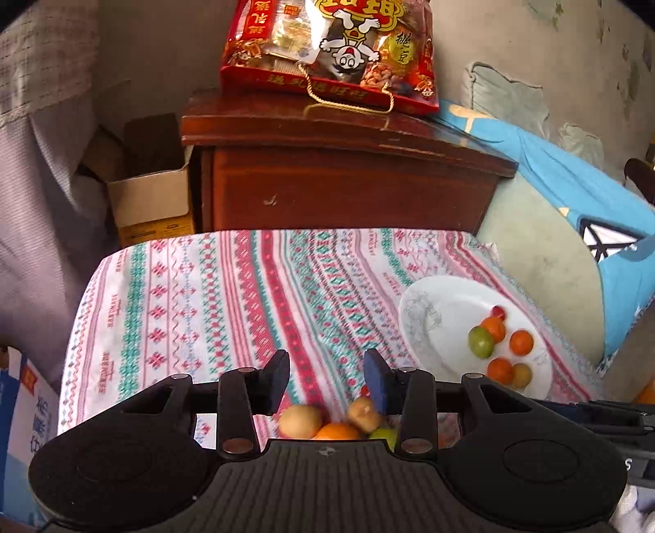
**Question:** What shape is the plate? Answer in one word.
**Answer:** Oval

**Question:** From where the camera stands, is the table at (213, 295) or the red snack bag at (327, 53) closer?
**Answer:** table

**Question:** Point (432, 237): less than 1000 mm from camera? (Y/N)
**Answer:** Y

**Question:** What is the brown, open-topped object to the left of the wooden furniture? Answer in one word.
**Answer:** Box

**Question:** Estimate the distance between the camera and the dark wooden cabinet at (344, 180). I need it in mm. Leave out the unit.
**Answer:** 339

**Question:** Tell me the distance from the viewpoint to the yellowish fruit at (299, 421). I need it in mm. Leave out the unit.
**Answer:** 195

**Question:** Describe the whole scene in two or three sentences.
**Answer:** A black two-fingered gripper reaches over a surface covered with a red, green and white patterned cloth, where several fruits lie near its jaws and more sit on a white plate to the right. Behind it stands a dark reddish wooden piece of furniture with a red snack package on top. A cardboard box is on the left, and blue fabric is draped on the right.

